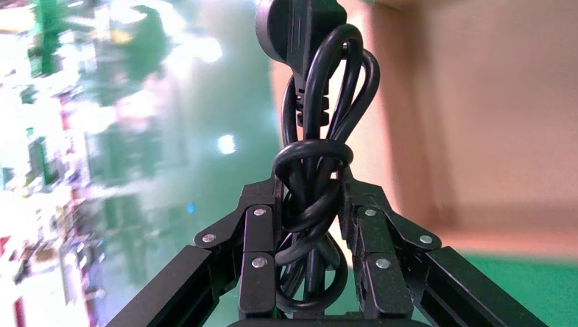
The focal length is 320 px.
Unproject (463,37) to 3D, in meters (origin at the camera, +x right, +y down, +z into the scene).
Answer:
(0.164, -0.119, 0.300)

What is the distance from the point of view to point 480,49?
0.953 ft

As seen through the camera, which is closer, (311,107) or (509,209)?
(311,107)

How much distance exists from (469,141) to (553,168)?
0.069 metres

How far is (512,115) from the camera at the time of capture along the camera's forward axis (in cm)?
27.6

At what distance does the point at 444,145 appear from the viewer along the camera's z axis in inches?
12.70

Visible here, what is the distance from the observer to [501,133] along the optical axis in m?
0.284

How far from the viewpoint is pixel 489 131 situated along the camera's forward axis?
0.291m

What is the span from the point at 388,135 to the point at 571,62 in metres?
0.149

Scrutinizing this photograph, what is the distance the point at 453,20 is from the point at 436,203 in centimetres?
18.0

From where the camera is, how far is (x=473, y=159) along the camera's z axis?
0.992 feet

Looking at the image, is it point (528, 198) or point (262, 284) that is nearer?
point (262, 284)

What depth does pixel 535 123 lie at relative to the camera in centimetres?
26.4

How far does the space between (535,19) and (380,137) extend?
0.511 ft

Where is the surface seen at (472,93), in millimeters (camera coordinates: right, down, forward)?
(172, -66, 299)

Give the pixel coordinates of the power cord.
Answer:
(314, 173)

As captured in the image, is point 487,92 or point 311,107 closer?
point 311,107

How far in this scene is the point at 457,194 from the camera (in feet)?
1.037
